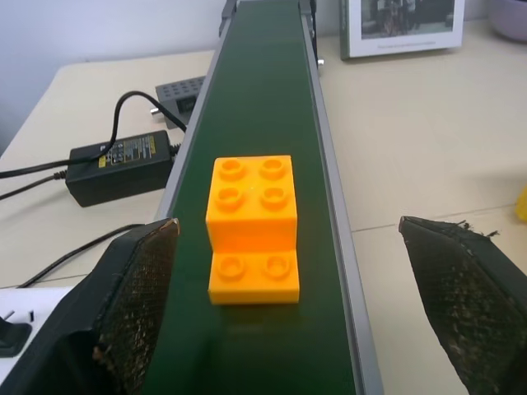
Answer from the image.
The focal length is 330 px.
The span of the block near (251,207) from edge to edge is 3.1cm.
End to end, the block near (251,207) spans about 5.8cm.
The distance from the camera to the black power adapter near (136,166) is 28.4cm.
